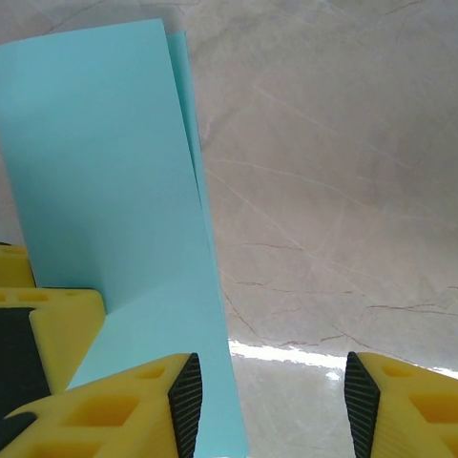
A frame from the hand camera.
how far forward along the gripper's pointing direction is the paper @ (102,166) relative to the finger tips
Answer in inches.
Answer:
3.4 in
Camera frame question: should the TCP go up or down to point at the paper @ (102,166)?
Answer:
up
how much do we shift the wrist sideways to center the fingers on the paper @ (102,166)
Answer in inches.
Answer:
left by 2.8 in
